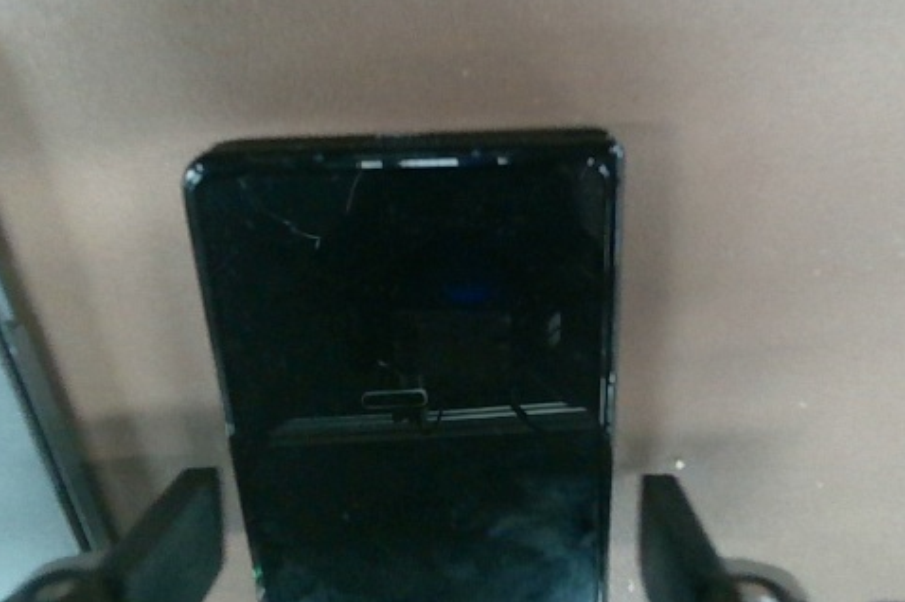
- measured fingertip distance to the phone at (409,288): 7.0 cm
